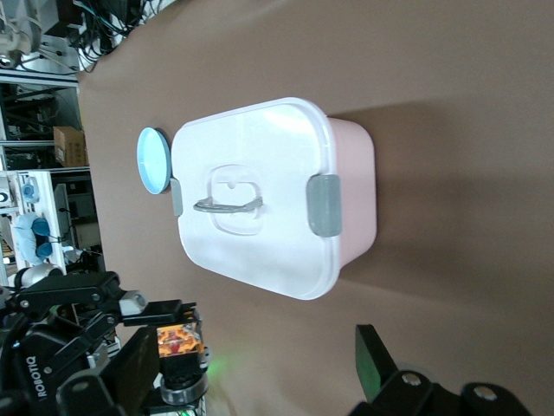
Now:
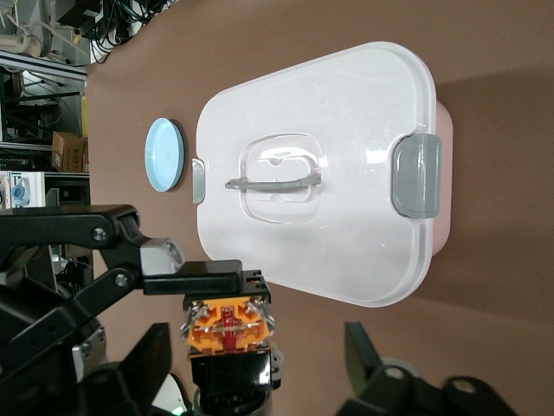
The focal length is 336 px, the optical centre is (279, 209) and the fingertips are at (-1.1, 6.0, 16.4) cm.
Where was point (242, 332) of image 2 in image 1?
[181, 343]
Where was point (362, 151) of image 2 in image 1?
[287, 183]
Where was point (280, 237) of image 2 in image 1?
[239, 246]
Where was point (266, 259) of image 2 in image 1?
[231, 263]
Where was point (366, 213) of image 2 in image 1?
[293, 231]
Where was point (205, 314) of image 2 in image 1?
[160, 334]
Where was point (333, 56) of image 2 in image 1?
[262, 107]
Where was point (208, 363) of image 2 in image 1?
[163, 361]
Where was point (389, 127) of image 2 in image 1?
[302, 167]
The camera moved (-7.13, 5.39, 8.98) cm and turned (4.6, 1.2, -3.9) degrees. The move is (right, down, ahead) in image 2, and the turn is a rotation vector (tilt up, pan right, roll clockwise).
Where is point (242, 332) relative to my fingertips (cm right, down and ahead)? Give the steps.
Match in image 1: (181, 343)
Lens distortion: small
Without the rotation = (181, 343) rotated by (-4.6, -1.2, 3.9) degrees = (159, 369)
Shift in x = 159 - 242 = -83 px
Pixels from centre = 159 - 279 = -120 px
Depth = (focal length * move right - pixels from centre * move ahead) / shift = (336 * (-7.13) - (-120) * 8.98) / (-83) = (-2395.68 - (-1077.6)) / (-83) = -1318.08 / (-83) = 15.9 cm
Right of the camera = (x - centre x) * depth / focal length = (242 - 279) * 15.9 / 336 = -1.8 cm
Down from the camera = (y - centre y) * depth / focal length = (332 - 209) * 15.9 / 336 = 5.8 cm
From the fingertips = (right, down, depth) - fingertips = (-1.8, 5.8, 15.9) - (-1.1, 6.0, 16.4) = (-0.7, -0.2, -0.5) cm
Would the fingertips close on that exact spot? yes
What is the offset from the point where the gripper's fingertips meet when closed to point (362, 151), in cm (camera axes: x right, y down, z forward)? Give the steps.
Match in image 1: (287, 183)
Lens distortion: small
Without the rotation = (287, 183) rotated by (-4.6, -1.2, 3.9) degrees = (281, 210)
Shift in x = 281 - 362 = -81 px
Pixels from centre = 281 - 279 = 2 px
Depth = (focal length * move right - pixels from centre * move ahead) / shift = (336 * (-7.13) - 2 * 8.98) / (-81) = (-2395.68 - 17.96) / (-81) = -2413.64 / (-81) = 29.8 cm
Right of the camera = (x - centre x) * depth / focal length = (362 - 279) * 29.8 / 336 = 7.4 cm
Down from the camera = (y - centre y) * depth / focal length = (151 - 209) * 29.8 / 336 = -5.1 cm
From the fingertips = (right, down, depth) - fingertips = (7.4, -5.1, 29.8) - (-1.1, 6.0, 16.4) = (8.5, -11.1, 13.4) cm
Would the fingertips close on that exact spot? no
